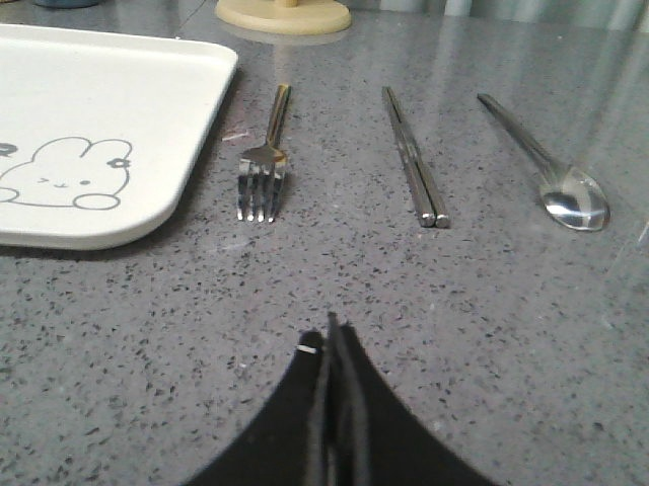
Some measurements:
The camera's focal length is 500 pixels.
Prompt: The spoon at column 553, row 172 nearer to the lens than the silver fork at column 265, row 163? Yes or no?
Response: No

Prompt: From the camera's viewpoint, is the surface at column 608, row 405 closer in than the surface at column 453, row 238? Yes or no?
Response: Yes

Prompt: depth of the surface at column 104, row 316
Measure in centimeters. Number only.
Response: 18.1

